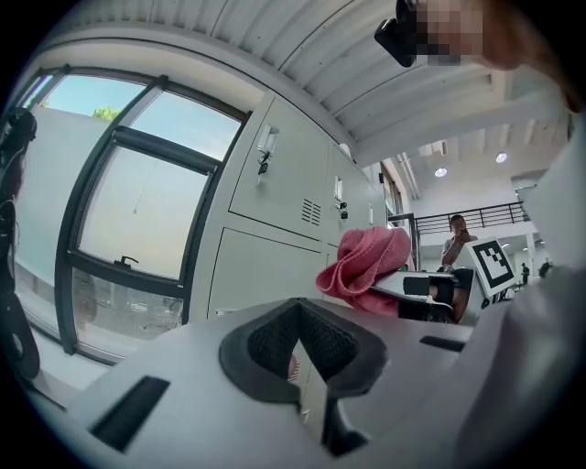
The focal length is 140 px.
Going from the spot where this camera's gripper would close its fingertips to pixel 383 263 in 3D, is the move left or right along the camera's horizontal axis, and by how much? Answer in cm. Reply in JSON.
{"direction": "right", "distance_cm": 8.1}

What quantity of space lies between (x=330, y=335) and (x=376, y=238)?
0.098 metres

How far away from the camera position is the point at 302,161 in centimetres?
38.7

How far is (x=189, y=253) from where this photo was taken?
0.733 metres

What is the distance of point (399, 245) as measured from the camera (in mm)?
124

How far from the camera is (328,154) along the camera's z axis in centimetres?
47.9

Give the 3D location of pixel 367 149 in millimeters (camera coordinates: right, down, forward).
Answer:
(884, -1009, 1417)

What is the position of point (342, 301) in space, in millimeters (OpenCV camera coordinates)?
(163, 235, 426)

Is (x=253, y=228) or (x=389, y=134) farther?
(x=389, y=134)

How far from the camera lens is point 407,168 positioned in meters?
3.706

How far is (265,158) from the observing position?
0.908ft

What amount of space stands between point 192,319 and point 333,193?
50.9 centimetres

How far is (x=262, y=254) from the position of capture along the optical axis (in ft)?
0.922

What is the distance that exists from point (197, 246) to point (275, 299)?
750 mm

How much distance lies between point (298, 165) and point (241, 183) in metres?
0.184

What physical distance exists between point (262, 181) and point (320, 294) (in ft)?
1.094

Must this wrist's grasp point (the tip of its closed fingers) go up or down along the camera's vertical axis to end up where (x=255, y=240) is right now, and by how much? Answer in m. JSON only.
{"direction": "up", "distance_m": 0.038}

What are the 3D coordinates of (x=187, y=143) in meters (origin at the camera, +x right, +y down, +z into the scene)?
(-0.782, -0.652, 0.749)

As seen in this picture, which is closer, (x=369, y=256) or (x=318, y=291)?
(x=369, y=256)

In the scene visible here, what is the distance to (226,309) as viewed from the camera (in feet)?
0.726

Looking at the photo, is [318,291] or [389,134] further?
[389,134]

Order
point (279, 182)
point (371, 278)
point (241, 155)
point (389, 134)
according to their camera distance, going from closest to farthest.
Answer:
point (371, 278) → point (241, 155) → point (279, 182) → point (389, 134)

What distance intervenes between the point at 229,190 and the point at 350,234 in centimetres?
23.3

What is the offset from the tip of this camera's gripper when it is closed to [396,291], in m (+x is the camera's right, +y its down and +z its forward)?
(0.104, 0.012, 0.016)

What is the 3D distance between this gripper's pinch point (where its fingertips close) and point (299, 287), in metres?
0.236

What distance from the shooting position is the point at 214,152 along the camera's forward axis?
0.888 m

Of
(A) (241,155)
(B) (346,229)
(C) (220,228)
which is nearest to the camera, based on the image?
(C) (220,228)
